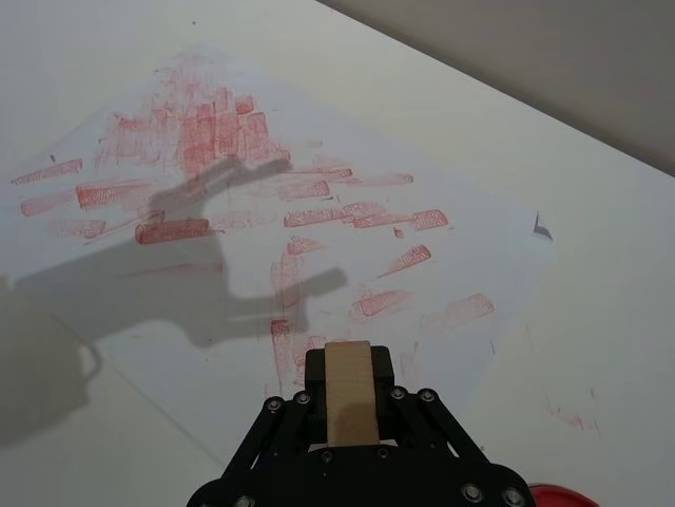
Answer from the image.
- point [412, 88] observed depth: 30 cm
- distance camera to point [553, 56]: 28 cm
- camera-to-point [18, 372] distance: 20 cm
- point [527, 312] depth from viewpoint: 22 cm
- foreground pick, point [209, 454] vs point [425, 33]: point [209, 454]
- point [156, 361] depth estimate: 20 cm
